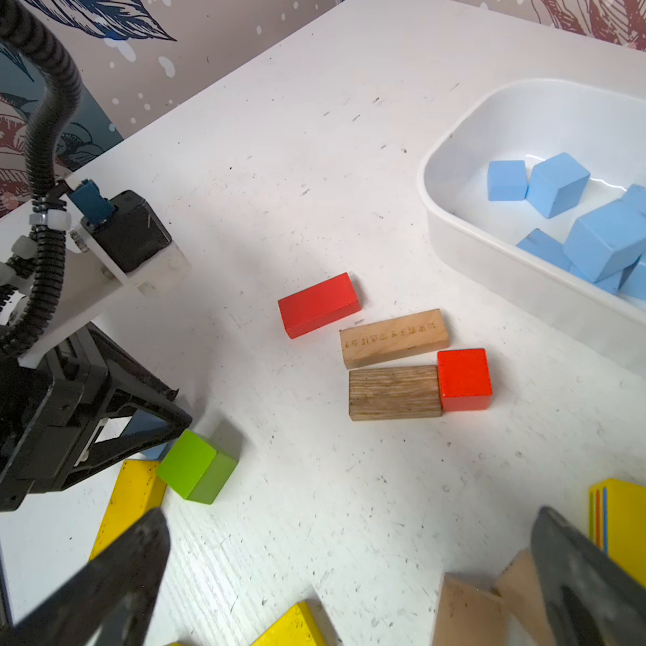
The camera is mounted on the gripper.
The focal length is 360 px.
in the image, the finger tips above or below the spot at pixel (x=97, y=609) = above
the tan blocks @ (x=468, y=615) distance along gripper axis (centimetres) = 3.0
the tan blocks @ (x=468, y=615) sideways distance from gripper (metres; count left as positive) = -0.053
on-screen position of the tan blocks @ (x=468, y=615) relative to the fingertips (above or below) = below
